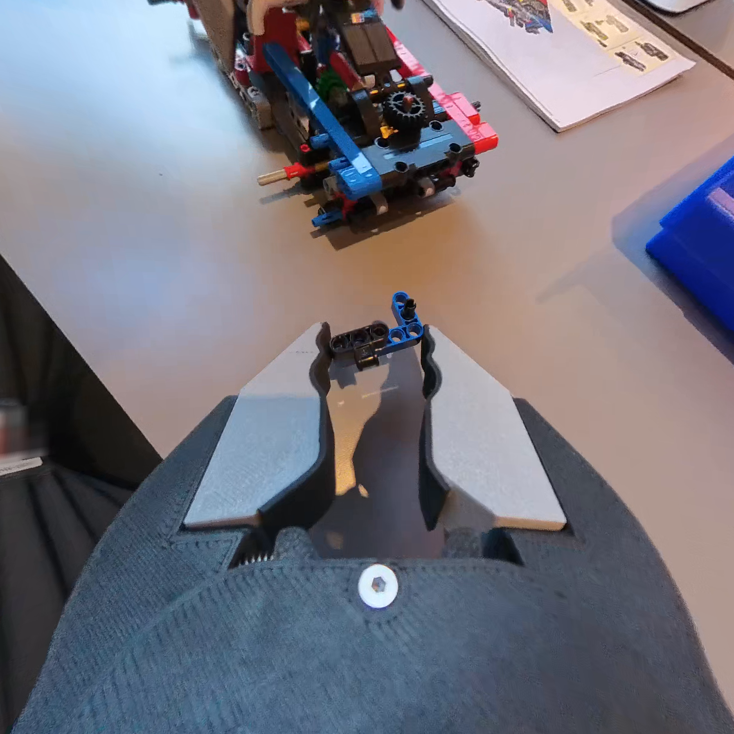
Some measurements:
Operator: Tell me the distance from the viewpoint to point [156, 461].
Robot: About 34.0 cm
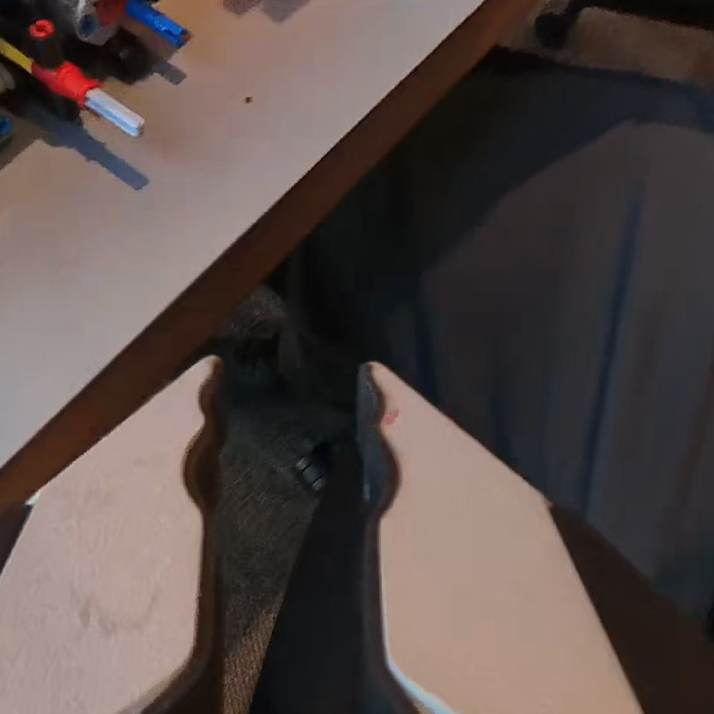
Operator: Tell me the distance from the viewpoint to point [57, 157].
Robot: About 18.1 cm
